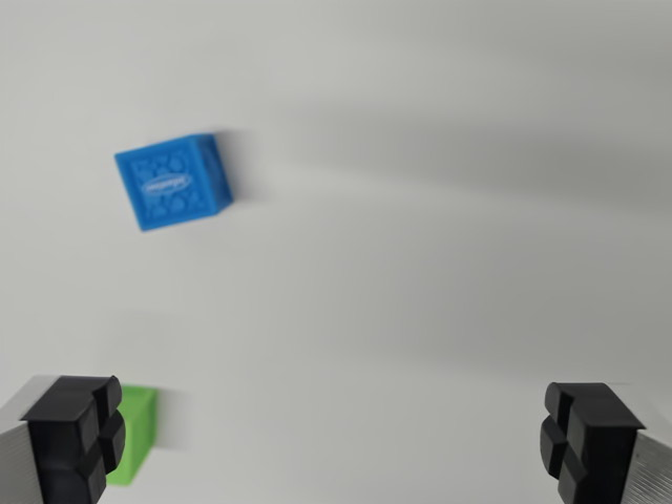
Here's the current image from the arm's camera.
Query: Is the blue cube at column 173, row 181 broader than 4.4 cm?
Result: Yes.
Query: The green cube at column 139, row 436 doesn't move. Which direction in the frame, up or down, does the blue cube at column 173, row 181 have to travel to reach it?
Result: Down.
